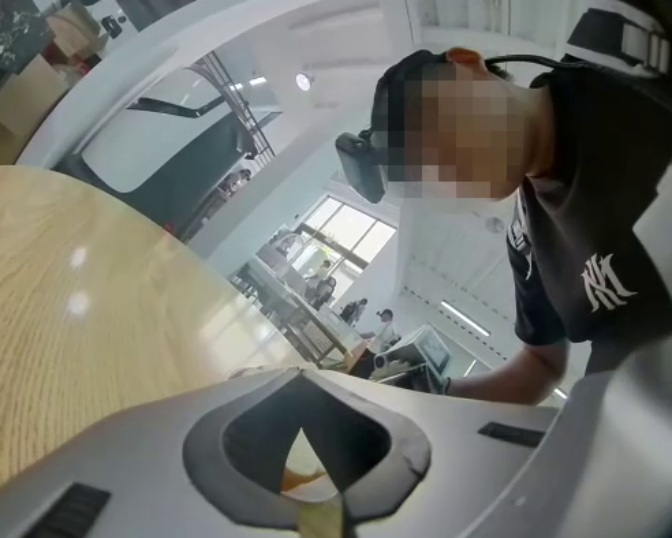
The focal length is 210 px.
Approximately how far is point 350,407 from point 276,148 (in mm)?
7044

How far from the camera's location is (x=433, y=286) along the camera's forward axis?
3855 mm

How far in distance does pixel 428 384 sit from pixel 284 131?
7.23 m

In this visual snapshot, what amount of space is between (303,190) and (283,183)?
0.441 ft

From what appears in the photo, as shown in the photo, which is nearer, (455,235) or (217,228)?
(217,228)

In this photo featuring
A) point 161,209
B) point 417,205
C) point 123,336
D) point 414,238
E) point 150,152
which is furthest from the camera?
point 414,238

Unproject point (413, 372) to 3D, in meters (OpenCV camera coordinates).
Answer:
(0.097, 0.125, 0.236)

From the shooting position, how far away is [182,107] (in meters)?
0.63

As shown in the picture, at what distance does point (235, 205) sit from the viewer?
0.86 m

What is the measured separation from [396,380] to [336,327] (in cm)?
84.7

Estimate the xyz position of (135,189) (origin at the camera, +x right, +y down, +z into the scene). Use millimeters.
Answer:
(-890, -370, 635)

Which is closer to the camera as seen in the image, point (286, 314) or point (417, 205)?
point (286, 314)

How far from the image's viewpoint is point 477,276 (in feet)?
9.89

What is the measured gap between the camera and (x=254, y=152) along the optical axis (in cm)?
105.8

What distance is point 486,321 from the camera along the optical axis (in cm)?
333.1

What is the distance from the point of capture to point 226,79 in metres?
3.77

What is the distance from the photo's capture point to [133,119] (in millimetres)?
508

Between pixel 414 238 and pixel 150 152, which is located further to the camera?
pixel 414 238

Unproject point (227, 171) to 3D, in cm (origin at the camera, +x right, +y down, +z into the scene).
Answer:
(-59.9, -56.0, 99.4)

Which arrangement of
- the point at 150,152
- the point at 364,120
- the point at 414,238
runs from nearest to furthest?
1. the point at 150,152
2. the point at 364,120
3. the point at 414,238

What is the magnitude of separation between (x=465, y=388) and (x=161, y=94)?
4.471ft

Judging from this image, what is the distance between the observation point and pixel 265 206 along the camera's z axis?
84.6 cm

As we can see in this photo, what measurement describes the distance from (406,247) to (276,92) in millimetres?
6284
